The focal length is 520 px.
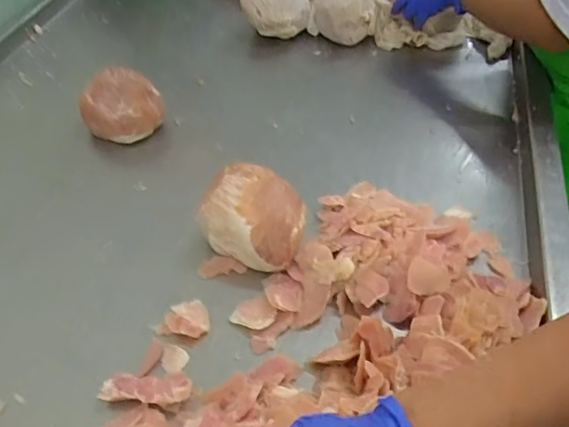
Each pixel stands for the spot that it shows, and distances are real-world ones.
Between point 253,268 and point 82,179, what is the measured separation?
1.126 feet

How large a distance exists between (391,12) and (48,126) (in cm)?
70.6

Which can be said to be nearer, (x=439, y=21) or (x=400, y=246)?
(x=400, y=246)

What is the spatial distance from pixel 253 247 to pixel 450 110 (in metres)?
0.45

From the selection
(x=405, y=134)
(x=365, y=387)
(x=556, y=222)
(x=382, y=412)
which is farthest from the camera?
(x=405, y=134)

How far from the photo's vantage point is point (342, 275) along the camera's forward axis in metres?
0.62

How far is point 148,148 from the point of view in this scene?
87.6 centimetres

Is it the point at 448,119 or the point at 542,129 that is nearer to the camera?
the point at 542,129

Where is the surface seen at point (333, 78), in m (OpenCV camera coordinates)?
(0.093, -0.256, 0.992)

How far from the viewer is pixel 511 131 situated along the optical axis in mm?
833

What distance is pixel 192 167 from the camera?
85.1 centimetres

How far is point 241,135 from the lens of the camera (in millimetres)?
895

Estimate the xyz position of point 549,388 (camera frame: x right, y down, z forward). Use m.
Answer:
(0.183, 0.121, 0.362)

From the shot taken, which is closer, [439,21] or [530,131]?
[530,131]

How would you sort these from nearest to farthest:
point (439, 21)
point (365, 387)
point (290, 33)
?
1. point (365, 387)
2. point (439, 21)
3. point (290, 33)

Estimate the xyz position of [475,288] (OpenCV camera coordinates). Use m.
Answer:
(0.218, 0.085, 0.598)

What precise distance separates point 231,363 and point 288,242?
15.5cm

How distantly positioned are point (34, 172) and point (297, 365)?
53.5 centimetres

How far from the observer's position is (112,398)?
555mm

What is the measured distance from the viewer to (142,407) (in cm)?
55.2

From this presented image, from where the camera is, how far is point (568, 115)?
87.1 cm

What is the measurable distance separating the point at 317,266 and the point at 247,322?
0.11 metres

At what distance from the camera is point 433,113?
88.4cm
